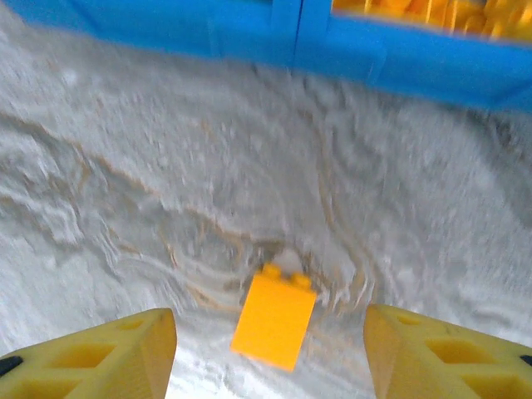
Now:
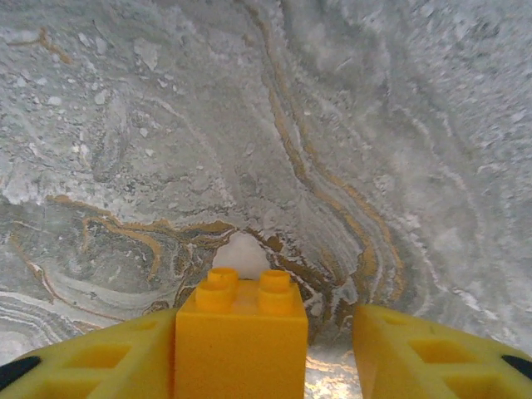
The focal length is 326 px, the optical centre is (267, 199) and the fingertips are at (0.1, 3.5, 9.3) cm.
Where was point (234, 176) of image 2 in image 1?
[292, 216]
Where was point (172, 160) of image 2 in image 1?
[259, 201]
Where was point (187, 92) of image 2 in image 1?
[274, 166]
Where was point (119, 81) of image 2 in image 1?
[238, 153]
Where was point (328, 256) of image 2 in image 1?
[337, 271]
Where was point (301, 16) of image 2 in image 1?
[342, 138]
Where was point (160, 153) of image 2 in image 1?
[252, 196]
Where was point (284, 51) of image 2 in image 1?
[330, 155]
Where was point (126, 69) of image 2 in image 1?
[243, 148]
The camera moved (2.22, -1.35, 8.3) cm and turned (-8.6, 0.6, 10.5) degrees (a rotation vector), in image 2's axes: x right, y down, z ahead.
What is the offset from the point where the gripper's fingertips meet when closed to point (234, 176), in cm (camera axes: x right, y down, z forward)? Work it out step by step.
Match in image 1: (292, 216)
Lens distortion: small
With the camera's turn undone = (292, 216) rotated by (8.6, -0.6, -10.5) degrees = (287, 163)
Disparity in x = 287 − 234 = 53 px
Pixels from centre = 287 − 267 = 20 px
Depth = (focal length × move right − pixels from centre × move ahead) ÷ disparity = (326 × 2.22 − 20 × 8.3) ÷ 53 = (723.72 − 166) ÷ 53 = 557.72 ÷ 53 = 10.5 cm
Right of the camera = (x − centre x) × depth ÷ focal length = (234 − 267) × 10.5 ÷ 326 = -1.1 cm
Down from the camera = (y − centre y) × depth ÷ focal length = (176 − 199) × 10.5 ÷ 326 = -0.7 cm
Offset = (right, down, depth) − fingertips = (-1.1, -0.7, 10.5) − (0.1, 3.5, 9.3) = (-1.2, -4.2, 1.2) cm
Would closing now pinch that exact spot? no
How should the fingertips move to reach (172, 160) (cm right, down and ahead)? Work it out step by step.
Match in image 1: (259, 201)
Lens distortion: small
With the camera's turn undone = (259, 201) rotated by (8.6, -0.6, -10.5) degrees = (251, 154)
Disparity in x = 251 − 172 = 79 px
Pixels from centre = 251 − 267 = -16 px
Depth = (focal length × move right − pixels from centre × move ahead) ÷ disparity = (326 × 2.22 − (-16) × 8.3) ÷ 79 = (723.72 − (-132.8)) ÷ 79 = 856.52 ÷ 79 = 10.8 cm
Right of the camera = (x − centre x) × depth ÷ focal length = (172 − 267) × 10.8 ÷ 326 = -3.1 cm
Down from the camera = (y − centre y) × depth ÷ focal length = (160 − 199) × 10.8 ÷ 326 = -1.3 cm
Offset = (right, down, depth) − fingertips = (-3.1, -1.3, 10.8) − (0.1, 3.5, 9.3) = (-3.2, -4.8, 1.5) cm
Would closing now pinch that exact spot? no
